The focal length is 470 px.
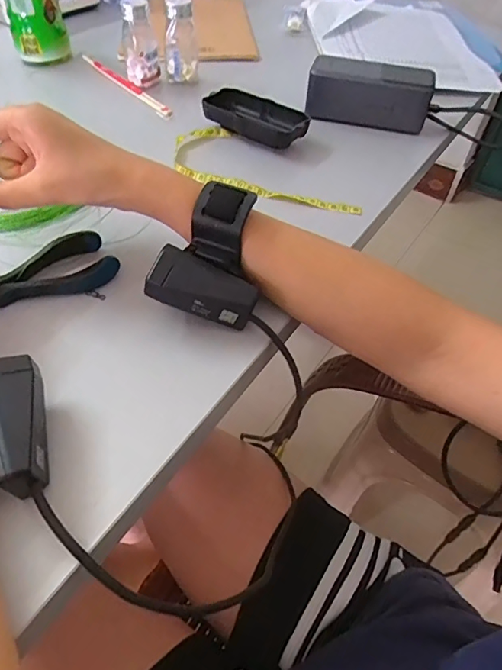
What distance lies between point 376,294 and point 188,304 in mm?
120

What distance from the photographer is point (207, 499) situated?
1.555ft

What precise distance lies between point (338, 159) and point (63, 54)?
0.360m

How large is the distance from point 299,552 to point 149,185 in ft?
1.164

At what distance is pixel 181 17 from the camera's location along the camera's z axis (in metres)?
0.514

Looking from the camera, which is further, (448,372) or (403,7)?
(403,7)

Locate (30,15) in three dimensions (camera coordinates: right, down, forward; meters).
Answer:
(-0.251, -0.365, 0.542)

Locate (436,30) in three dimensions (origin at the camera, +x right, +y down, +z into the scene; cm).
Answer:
(24.0, -39.3, 61.4)

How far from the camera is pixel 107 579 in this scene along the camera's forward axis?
225 millimetres

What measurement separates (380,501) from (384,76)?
2.489 feet

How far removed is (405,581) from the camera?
0.450 m

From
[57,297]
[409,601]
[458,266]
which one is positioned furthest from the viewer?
[458,266]

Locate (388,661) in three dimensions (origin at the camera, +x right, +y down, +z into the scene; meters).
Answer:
(0.106, 0.250, 0.364)

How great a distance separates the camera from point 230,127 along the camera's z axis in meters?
0.479

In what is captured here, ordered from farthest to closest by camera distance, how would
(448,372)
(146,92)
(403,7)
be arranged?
(403,7)
(146,92)
(448,372)

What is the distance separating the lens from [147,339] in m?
0.318

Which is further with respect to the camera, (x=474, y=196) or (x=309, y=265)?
(x=474, y=196)

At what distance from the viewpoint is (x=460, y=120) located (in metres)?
0.501

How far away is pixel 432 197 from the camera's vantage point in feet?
4.575

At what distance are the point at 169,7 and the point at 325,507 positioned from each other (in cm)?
56.4

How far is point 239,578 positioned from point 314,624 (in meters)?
0.078

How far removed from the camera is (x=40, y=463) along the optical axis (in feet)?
0.784

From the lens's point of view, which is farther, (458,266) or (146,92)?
(458,266)
